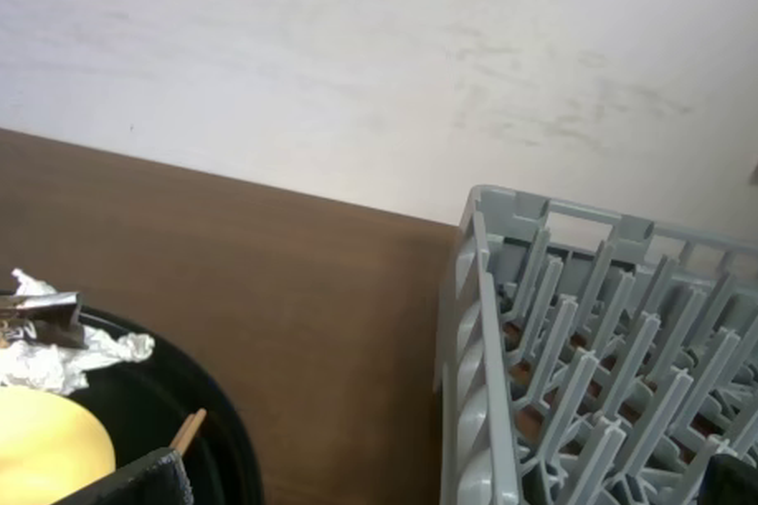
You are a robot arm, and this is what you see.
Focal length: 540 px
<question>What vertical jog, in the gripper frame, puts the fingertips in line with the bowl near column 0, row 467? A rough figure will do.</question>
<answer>It's 101 mm down.</answer>
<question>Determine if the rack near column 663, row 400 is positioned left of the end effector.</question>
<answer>no</answer>
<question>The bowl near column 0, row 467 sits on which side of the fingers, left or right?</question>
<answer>It's left for the bowl near column 0, row 467.</answer>
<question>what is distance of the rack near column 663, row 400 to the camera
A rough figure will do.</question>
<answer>Close to 286 mm.</answer>
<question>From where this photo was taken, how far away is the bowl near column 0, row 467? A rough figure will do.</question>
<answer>235 mm.</answer>
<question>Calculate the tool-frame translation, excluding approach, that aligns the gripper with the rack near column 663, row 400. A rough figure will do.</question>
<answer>The gripper should go 118 mm right and 104 mm down.</answer>
